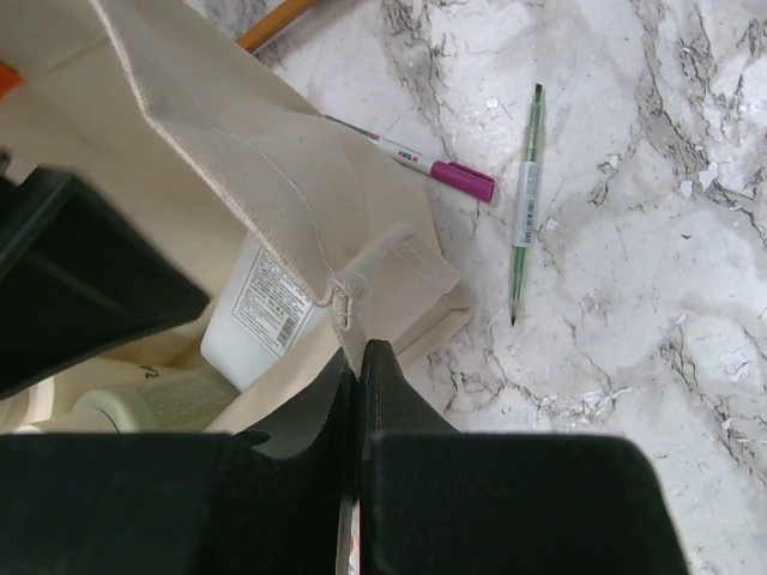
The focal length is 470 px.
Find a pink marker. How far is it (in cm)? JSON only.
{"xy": [453, 174], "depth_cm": 28.5}
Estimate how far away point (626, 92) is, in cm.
25.0
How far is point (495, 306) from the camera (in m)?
0.28
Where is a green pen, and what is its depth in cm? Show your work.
Location: (531, 162)
Endpoints: (513, 325), (539, 84)
Span in pixels = sqrt((539 - 513)**2 + (325 - 84)**2) = 242 px
Real span ~ 14.0 cm
Distance from the camera = focal length * real span / span in pixels = 470 * 14.0 / 242 = 27.2 cm
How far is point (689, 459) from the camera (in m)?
0.24
